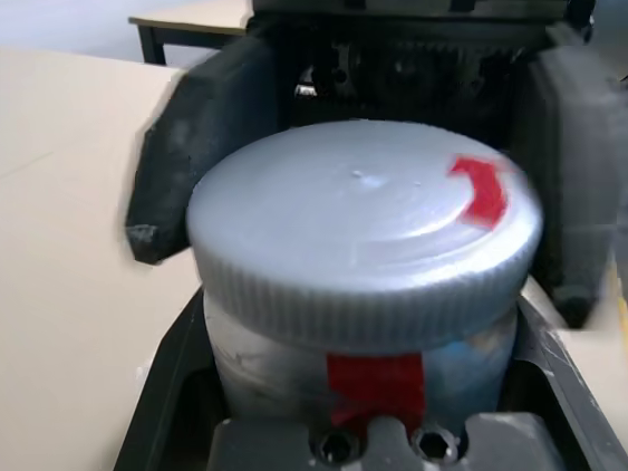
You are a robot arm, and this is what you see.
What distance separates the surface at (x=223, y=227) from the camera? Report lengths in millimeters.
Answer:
About 68 millimeters from the camera.
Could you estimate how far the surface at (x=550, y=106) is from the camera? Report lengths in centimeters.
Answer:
It's about 8.5 centimeters away.
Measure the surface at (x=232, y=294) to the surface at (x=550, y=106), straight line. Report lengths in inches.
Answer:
Straight line: 2.8 inches.
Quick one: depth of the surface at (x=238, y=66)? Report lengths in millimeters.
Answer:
Looks like 102 millimeters.
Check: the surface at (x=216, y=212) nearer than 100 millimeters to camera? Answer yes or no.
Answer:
Yes.
